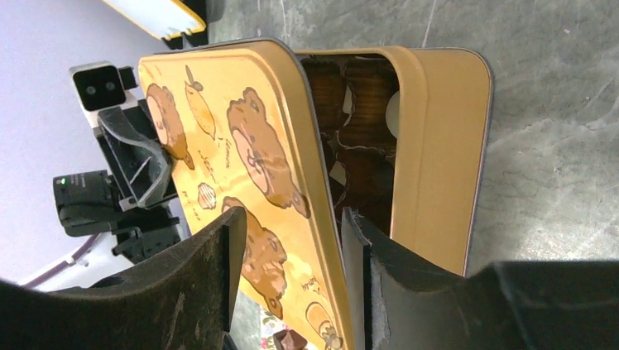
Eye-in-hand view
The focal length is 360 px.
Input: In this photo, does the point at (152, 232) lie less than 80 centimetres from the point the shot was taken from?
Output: Yes
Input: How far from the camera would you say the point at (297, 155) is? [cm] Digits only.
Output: 14.5
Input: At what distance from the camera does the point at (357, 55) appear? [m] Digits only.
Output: 0.166
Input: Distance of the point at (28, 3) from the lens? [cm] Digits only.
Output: 66.1
